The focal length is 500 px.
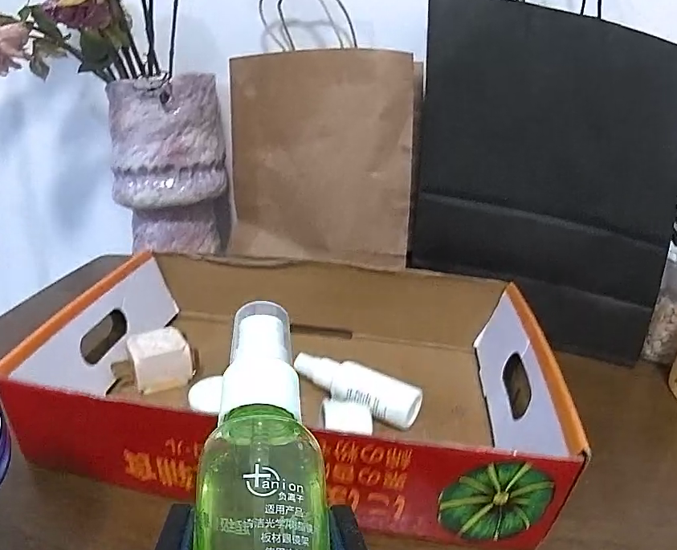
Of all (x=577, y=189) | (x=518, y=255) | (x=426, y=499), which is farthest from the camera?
(x=518, y=255)

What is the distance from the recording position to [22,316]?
1.507 feet

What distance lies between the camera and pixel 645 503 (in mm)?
262

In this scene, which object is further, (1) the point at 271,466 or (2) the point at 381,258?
(2) the point at 381,258

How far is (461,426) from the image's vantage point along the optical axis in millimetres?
328

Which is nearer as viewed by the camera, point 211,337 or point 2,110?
point 211,337

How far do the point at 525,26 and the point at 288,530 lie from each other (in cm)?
44.5

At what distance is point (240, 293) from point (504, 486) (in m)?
0.300

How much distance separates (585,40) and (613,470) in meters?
0.355

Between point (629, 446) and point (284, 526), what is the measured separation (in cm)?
33.9

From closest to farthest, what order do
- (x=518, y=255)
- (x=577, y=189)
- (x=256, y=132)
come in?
1. (x=577, y=189)
2. (x=518, y=255)
3. (x=256, y=132)

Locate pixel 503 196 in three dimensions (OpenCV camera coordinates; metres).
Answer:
(0.152, -0.077, 0.435)

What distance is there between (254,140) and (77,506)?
41.8cm

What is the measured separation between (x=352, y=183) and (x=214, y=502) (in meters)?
0.435

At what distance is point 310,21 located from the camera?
518 mm

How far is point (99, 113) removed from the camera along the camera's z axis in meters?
0.609

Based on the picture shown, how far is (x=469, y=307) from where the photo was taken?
1.372ft

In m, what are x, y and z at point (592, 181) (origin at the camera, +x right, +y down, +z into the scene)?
(0.233, -0.096, 0.408)

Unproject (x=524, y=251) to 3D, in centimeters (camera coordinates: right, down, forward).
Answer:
(17.5, -2.8, 44.3)

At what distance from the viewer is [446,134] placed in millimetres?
431

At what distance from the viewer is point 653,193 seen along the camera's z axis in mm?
391

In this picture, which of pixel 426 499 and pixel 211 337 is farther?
pixel 211 337

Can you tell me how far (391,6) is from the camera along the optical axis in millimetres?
493
